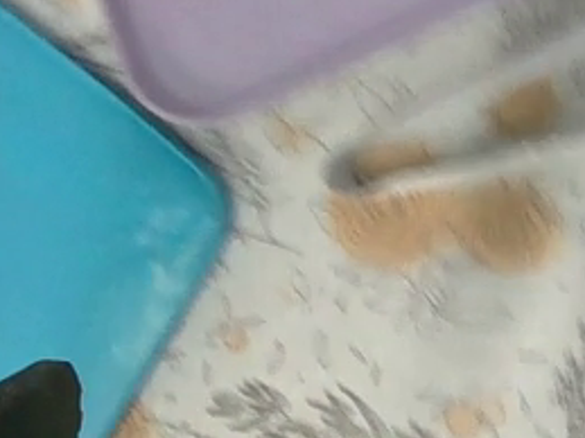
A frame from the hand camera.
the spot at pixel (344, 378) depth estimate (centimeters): 34.4
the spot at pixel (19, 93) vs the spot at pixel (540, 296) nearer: spot at pixel (540, 296)
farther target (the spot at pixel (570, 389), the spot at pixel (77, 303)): spot at pixel (77, 303)
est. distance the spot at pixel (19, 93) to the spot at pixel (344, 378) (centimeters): 16.9
